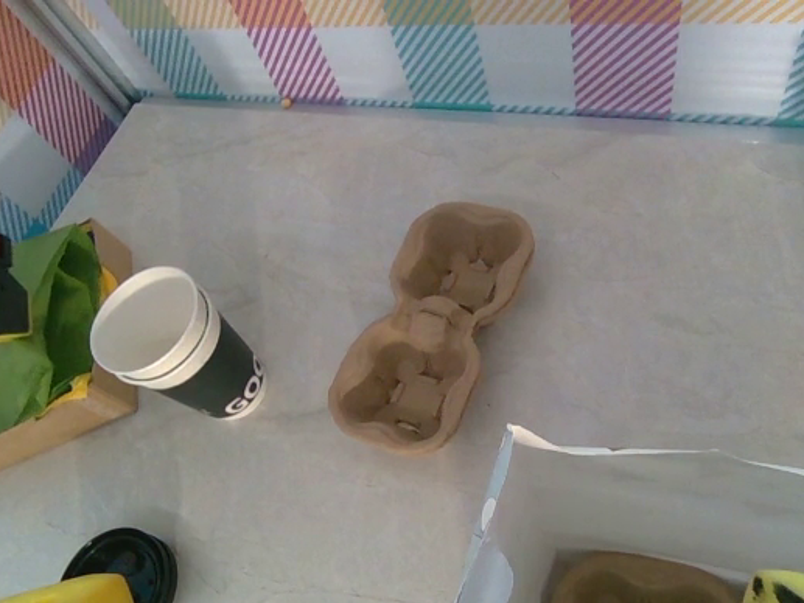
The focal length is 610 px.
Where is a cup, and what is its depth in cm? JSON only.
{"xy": [173, 364], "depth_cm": 42.3}
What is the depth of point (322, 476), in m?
0.484
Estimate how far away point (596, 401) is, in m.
0.450
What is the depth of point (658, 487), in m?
0.206
